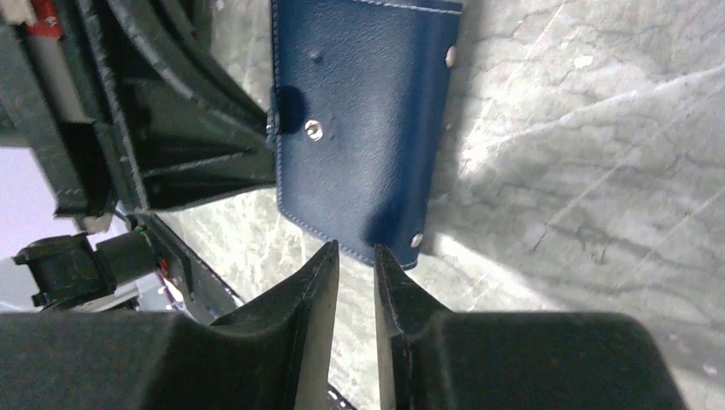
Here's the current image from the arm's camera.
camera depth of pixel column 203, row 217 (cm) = 36.1
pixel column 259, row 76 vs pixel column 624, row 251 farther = pixel column 259, row 76
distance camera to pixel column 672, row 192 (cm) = 9.9
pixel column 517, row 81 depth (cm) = 11.7
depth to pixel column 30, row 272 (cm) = 37.9
